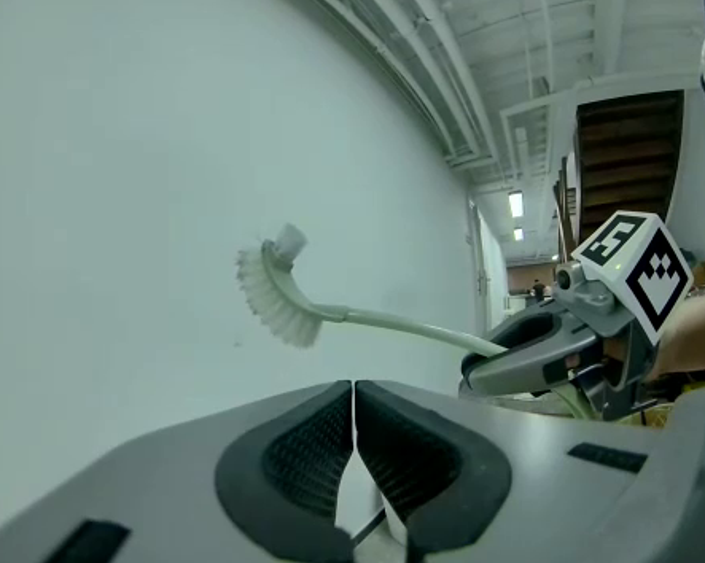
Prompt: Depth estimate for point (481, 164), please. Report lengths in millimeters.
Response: around 2256 mm

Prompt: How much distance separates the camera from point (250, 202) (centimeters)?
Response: around 57.8 cm

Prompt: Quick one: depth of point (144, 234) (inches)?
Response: around 14.9 in

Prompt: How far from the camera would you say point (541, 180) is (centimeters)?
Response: around 274.7 cm

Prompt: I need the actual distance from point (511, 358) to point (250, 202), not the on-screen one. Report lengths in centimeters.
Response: around 62.8 cm

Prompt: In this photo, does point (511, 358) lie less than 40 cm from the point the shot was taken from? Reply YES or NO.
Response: YES

